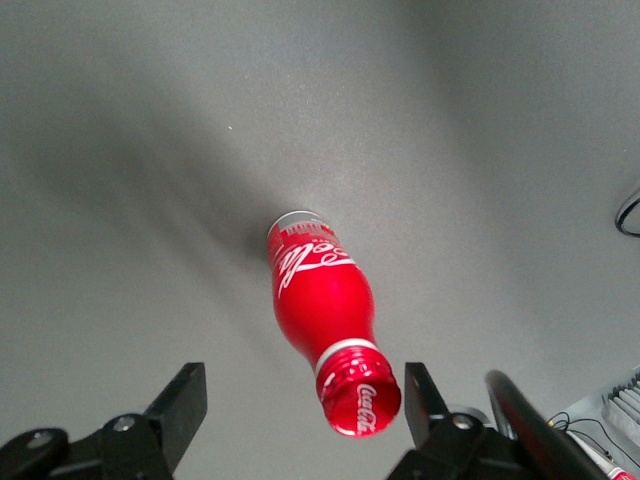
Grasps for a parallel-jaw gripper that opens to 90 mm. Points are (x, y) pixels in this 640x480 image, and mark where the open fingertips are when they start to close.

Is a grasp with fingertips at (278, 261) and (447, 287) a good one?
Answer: No

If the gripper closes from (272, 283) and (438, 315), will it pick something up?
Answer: No

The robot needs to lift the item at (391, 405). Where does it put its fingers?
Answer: [[276, 367], [390, 308]]

